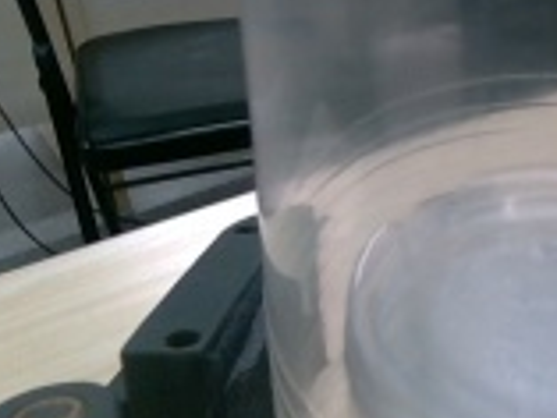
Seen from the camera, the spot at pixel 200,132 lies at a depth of 106.1 centimeters.
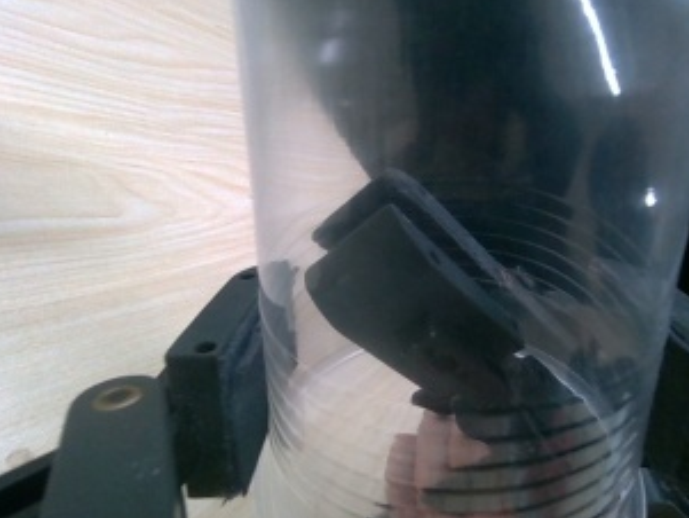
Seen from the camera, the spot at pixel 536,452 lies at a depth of 6.5 centimeters.
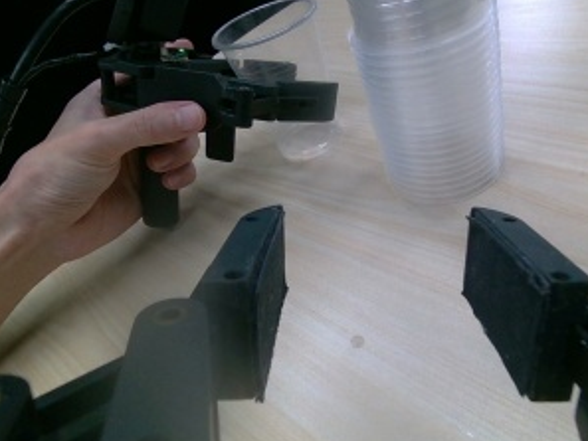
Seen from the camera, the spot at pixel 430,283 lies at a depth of 20.0 centimeters.
